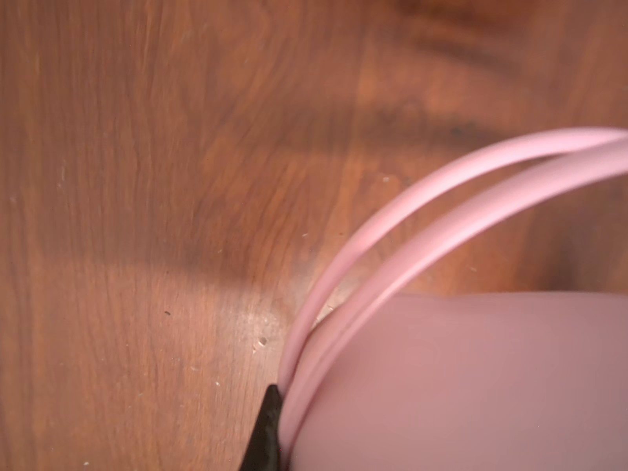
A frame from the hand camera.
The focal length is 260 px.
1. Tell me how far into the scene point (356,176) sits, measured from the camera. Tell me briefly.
14.6 cm.
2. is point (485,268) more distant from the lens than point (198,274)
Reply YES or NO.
YES
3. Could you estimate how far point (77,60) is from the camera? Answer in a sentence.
It's roughly 11.4 cm from the lens.
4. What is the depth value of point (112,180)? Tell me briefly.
About 12.4 cm.
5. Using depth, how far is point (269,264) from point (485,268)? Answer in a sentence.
They're about 13.0 cm apart.
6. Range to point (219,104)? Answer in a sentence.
The camera is 12.8 cm from point (219,104).
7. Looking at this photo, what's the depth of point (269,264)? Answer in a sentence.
That's 14.6 cm.
